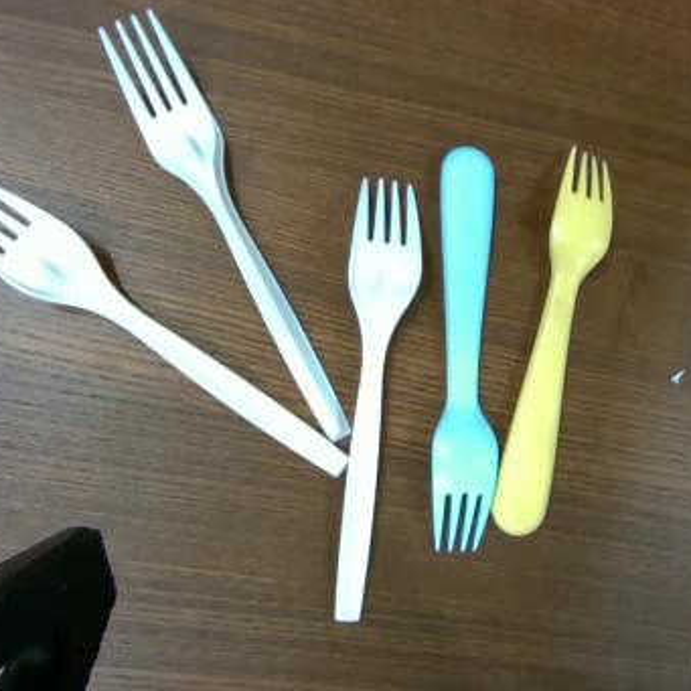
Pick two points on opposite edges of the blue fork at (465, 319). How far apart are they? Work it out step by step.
Real size ~ 15.6 cm
Opposite edges: (465, 148), (465, 550)
Apparent size = 550 - 148 = 402 px
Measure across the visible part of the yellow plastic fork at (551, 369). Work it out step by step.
Real size ~ 15.7 cm
Opposite edges: (517, 533), (595, 158)
Apparent size = sqrt((595 - 517)**2 + (533 - 158)**2) = 383 px
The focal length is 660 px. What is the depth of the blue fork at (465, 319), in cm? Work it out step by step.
Depth = focal length * real size / apparent size = 660 * 15.6 / 402 = 25.6 cm
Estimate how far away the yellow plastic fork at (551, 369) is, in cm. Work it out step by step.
Depth = focal length * real size / apparent size = 660 * 15.7 / 383 = 27.1 cm
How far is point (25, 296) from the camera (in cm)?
23.5
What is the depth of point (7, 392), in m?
0.230
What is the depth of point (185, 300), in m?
0.245
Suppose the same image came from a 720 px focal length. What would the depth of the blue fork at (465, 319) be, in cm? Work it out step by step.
Depth = focal length * real size / apparent size = 720 * 15.6 / 402 = 27.9 cm
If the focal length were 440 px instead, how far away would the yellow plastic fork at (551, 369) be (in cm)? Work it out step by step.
Depth = focal length * real size / apparent size = 440 * 15.7 / 383 = 18.0 cm
